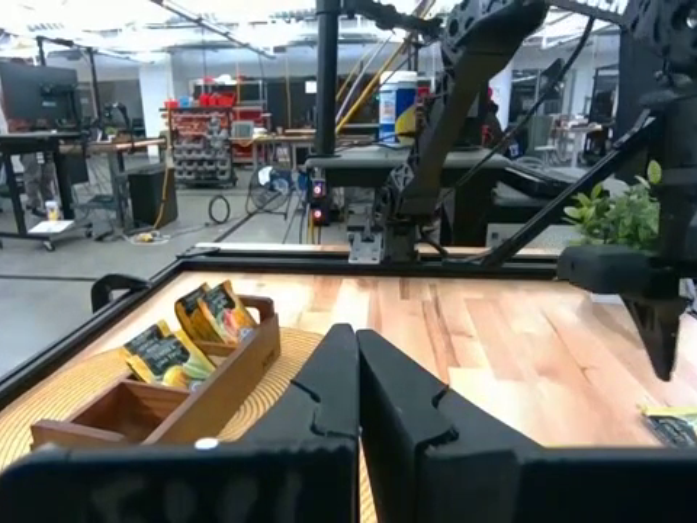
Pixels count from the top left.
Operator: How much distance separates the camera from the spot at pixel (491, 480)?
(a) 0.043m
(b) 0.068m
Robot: a
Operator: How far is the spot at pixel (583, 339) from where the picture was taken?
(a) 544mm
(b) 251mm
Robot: a
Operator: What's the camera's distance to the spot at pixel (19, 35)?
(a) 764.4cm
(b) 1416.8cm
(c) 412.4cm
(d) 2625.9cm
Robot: c
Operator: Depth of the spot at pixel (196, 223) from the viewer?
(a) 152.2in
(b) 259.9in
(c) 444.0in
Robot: a
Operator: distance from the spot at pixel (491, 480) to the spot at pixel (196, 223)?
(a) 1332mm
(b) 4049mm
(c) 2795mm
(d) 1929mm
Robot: b
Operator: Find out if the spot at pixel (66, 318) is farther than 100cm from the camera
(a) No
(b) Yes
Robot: b
